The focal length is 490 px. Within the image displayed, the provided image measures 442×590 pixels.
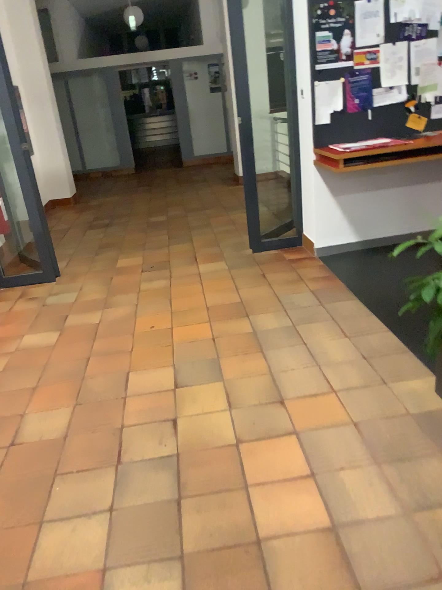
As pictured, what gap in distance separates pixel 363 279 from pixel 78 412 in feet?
7.27

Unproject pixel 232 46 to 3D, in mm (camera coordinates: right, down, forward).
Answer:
(105, -2020, 4070)

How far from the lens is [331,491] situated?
1746 mm

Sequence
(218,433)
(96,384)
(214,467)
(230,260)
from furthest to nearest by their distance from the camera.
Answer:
(230,260) → (96,384) → (218,433) → (214,467)

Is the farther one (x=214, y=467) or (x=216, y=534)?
(x=214, y=467)

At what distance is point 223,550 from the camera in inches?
61.9

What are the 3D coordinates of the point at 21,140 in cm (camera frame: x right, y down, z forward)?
(-164, -122, 402)

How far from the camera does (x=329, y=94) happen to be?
3.70 metres

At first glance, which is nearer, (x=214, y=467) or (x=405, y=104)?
(x=214, y=467)

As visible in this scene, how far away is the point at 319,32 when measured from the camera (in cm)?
352

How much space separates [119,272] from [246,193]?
1.30m

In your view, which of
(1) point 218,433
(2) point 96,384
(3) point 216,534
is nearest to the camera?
(3) point 216,534

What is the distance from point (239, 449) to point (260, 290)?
173 cm

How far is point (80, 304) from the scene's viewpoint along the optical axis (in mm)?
3713

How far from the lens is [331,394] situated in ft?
7.55

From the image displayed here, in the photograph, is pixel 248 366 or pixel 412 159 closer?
pixel 248 366

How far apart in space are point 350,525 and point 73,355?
1.92 m

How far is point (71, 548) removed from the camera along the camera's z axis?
64.5 inches

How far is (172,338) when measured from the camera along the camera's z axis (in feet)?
9.88

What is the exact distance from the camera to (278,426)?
6.96ft

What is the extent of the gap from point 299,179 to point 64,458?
10.0 ft

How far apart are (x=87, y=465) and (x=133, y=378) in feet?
2.18

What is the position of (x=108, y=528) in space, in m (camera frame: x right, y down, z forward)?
(-0.39, 0.83, 1.70)
